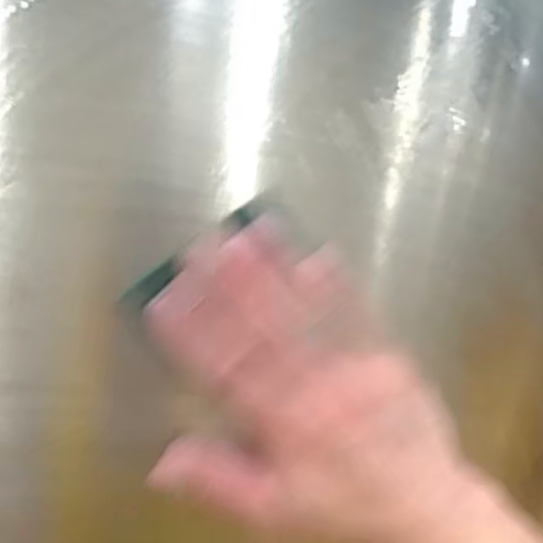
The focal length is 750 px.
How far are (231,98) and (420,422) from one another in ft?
1.101

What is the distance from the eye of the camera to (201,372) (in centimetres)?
35.2

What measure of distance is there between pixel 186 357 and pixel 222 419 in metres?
0.035

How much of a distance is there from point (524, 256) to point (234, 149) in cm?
25.1

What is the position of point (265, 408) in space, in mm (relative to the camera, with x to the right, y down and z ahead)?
(-2, 65, 355)

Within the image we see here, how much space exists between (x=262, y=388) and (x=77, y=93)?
421 millimetres

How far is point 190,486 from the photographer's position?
36.0 centimetres

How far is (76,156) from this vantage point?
2.278 feet

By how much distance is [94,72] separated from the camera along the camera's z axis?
2.242ft

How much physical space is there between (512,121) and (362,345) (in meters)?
0.347

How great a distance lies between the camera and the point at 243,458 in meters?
0.363

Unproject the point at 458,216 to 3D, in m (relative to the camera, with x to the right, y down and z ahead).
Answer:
(0.158, -0.046, 0.618)

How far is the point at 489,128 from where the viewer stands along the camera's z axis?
2.058 feet

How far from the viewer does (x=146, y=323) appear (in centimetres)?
35.2

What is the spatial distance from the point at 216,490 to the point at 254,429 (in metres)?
0.034

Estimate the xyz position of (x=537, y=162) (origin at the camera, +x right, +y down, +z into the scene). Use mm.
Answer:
(222, -91, 601)

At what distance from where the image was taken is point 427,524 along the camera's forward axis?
349 millimetres

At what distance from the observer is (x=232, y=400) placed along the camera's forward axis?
35.6 centimetres
